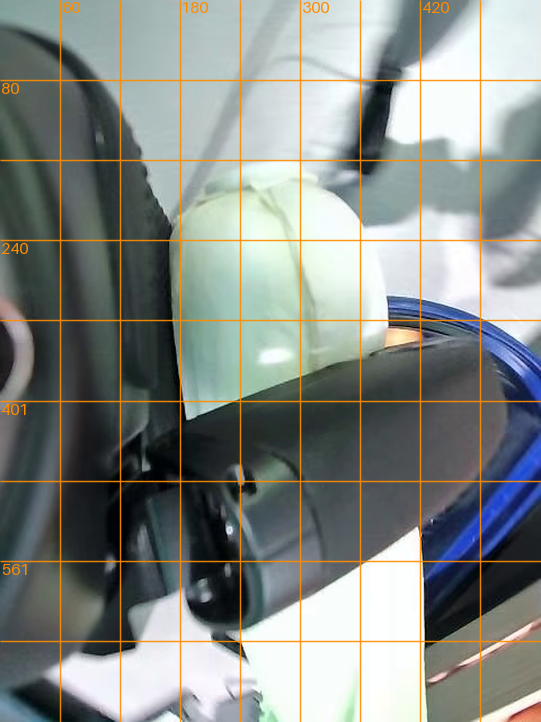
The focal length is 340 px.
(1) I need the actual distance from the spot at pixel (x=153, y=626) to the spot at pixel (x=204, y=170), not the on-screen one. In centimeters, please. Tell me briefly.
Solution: It comes to 111.3 cm.
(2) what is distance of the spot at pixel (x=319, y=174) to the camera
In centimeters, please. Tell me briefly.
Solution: Approximately 57.9 cm.
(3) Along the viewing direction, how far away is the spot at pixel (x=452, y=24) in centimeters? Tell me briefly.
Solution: 50.3 cm from the camera.
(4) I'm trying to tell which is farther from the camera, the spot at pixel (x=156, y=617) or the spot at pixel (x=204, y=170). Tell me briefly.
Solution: Looks like the spot at pixel (x=156, y=617).
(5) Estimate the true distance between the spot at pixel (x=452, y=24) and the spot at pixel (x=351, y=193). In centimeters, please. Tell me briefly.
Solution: Roughly 27.4 cm in a straight line.
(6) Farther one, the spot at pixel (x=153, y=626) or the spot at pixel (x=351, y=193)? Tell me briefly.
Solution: The spot at pixel (x=153, y=626) lies farther out.
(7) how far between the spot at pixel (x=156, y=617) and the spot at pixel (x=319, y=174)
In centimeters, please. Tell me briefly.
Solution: 112.1 cm or so.
